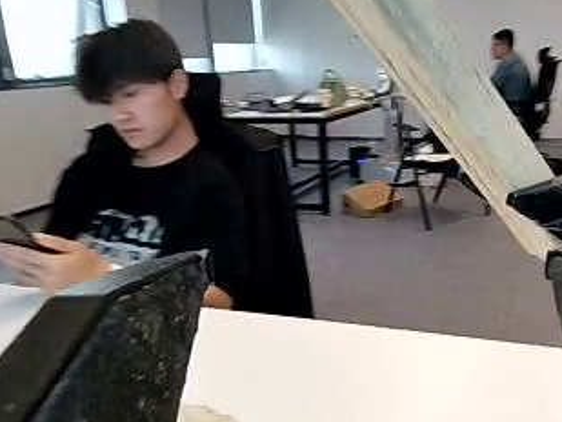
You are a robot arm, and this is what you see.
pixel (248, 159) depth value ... 1080 millimeters
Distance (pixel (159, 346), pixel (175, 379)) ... 8 millimeters
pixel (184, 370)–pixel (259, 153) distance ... 1005 millimeters
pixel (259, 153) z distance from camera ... 1087 millimeters
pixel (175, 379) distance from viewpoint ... 87 millimeters
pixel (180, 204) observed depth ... 1020 millimeters
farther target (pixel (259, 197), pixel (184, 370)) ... pixel (259, 197)
